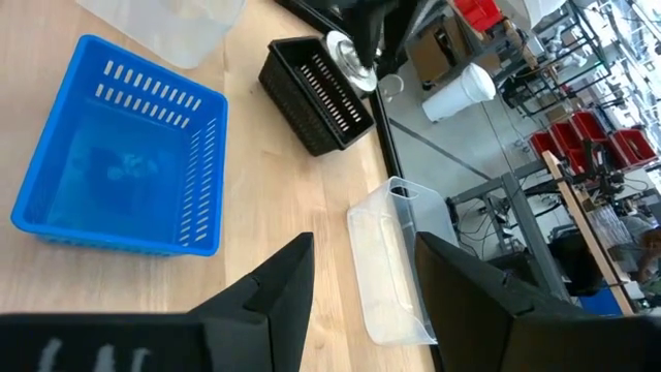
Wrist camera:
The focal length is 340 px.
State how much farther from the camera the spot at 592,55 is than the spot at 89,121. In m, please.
about 3.75 m

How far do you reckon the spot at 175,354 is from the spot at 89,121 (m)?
about 0.30 m

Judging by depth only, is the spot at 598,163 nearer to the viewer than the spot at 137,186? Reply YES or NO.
NO

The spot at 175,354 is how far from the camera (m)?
about 0.04 m

